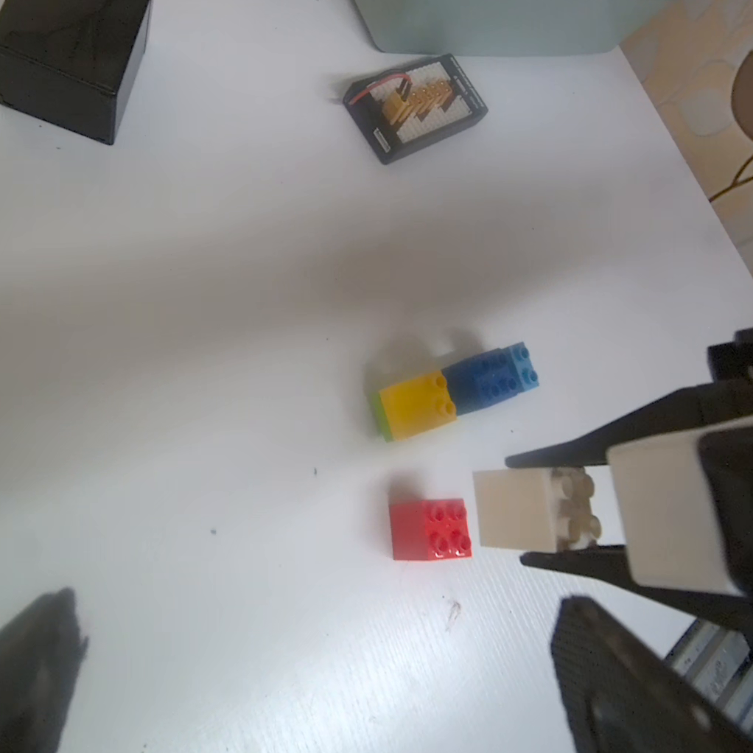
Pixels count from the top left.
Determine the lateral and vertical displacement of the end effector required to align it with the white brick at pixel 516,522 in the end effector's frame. 8.6 cm to the right, 7.5 cm down
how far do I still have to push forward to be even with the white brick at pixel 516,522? approximately 9.5 cm
